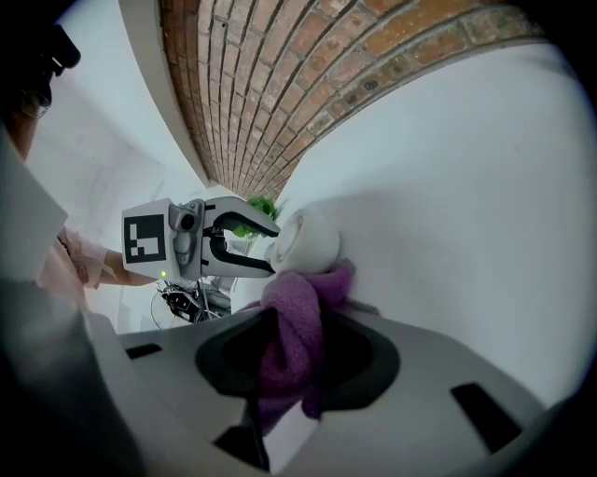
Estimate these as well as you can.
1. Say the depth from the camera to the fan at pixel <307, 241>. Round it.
5 inches
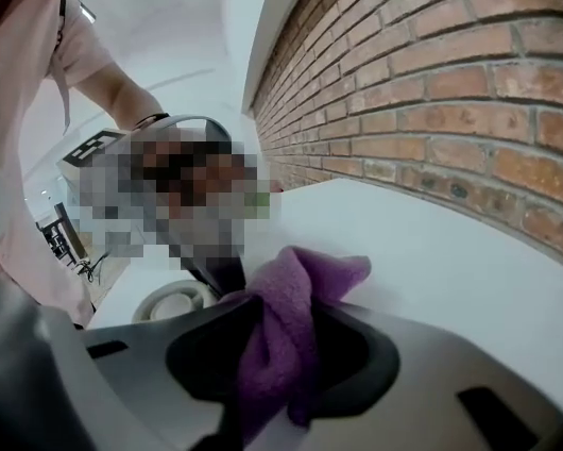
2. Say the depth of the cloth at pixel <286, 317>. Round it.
3 inches
